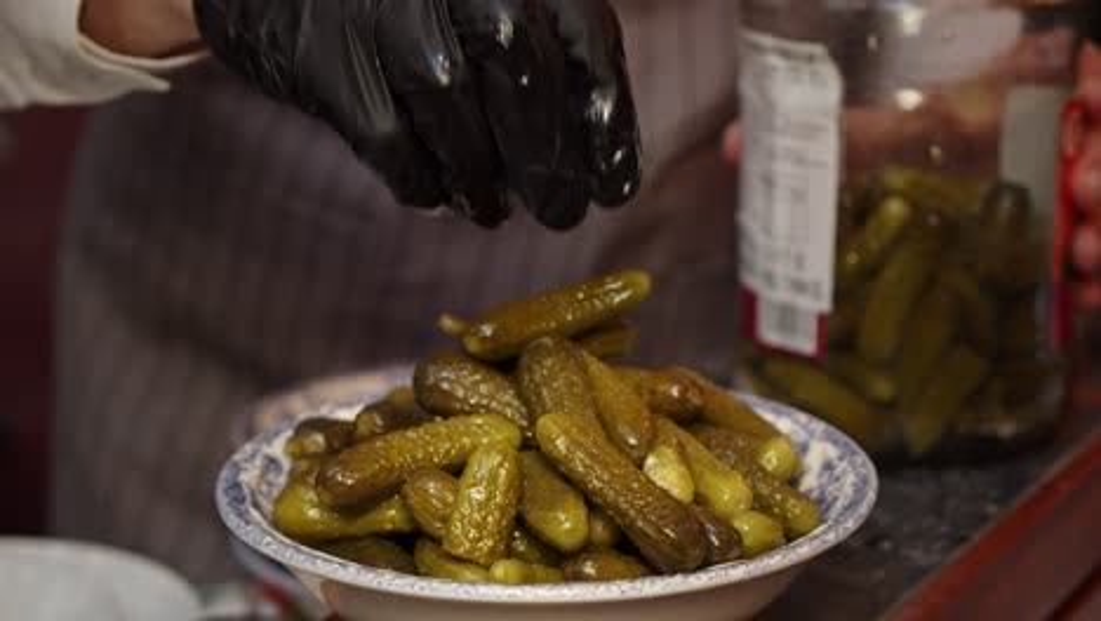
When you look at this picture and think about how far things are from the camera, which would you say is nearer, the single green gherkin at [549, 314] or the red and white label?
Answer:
single green gherkin
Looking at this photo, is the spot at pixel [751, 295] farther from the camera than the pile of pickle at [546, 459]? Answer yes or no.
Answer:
yes
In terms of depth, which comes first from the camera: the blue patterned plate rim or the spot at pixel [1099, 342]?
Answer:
blue patterned plate rim
